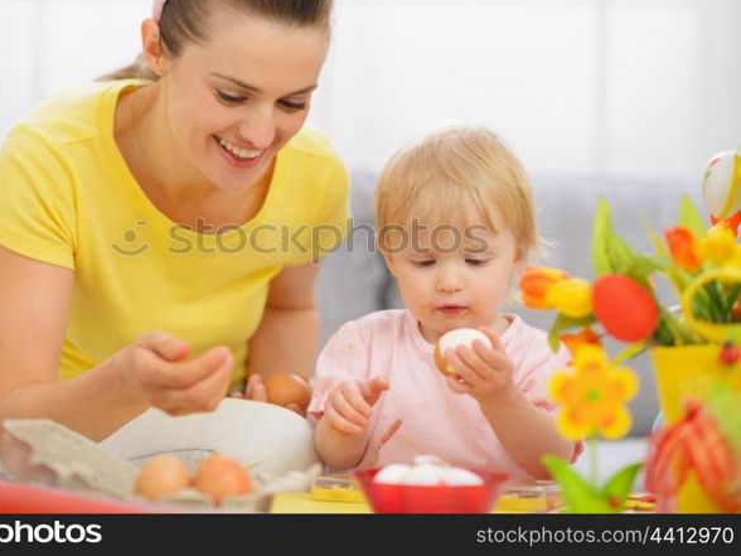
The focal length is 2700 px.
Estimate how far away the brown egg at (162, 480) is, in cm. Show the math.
Endpoints: (135, 480), (190, 480)
Actual size ≈ 4.7 cm
Size in the image = 190 - 135 = 55 px
Distance = focal length · actual size / size in the image = 2700 · 4.7 / 55 = 230.7 cm
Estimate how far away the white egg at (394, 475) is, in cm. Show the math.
Endpoints: (375, 475), (409, 474)
Actual size ≈ 2.8 cm
Size in the image = √((409 - 375)² + (475 - 474)²) = 34 px
Distance = focal length · actual size / size in the image = 2700 · 2.8 / 34 = 222.4 cm
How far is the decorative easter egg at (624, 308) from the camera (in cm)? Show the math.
Endpoints: (624, 275), (624, 342)
Actual size ≈ 5.4 cm
Size in the image = 342 - 275 = 67 px
Distance = focal length · actual size / size in the image = 2700 · 5.4 / 67 = 217.6 cm
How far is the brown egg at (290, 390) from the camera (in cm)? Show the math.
Endpoints: (265, 393), (311, 393)
Actual size ≈ 5.1 cm
Size in the image = 311 - 265 = 46 px
Distance = focal length · actual size / size in the image = 2700 · 5.1 / 46 = 299.3 cm
